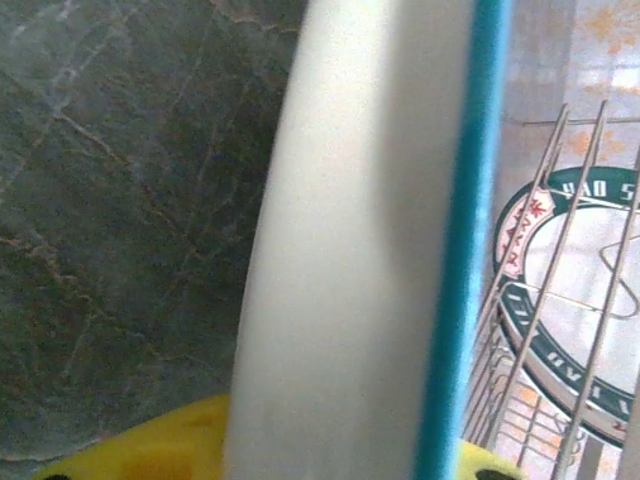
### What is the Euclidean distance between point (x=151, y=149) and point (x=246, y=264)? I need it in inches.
2 inches

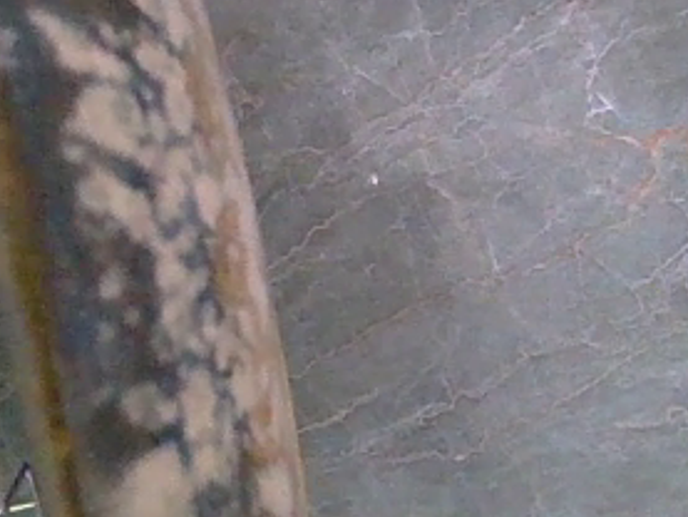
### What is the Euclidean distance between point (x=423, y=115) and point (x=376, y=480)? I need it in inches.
5 inches

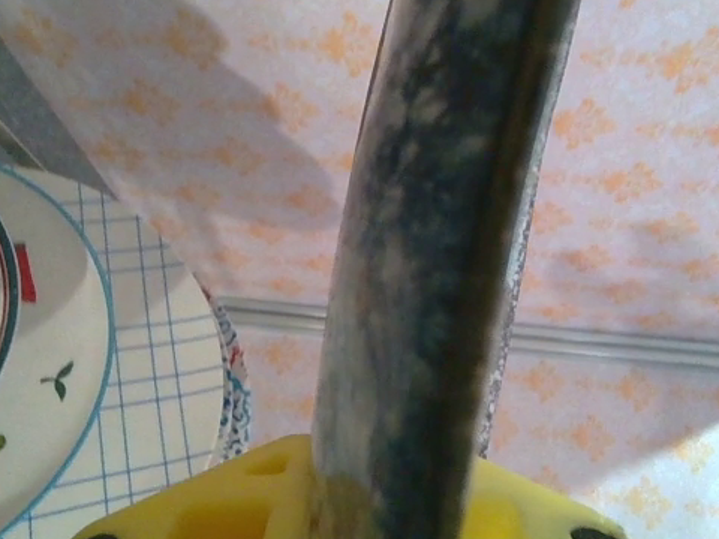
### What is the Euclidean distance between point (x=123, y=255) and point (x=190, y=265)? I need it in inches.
18 inches

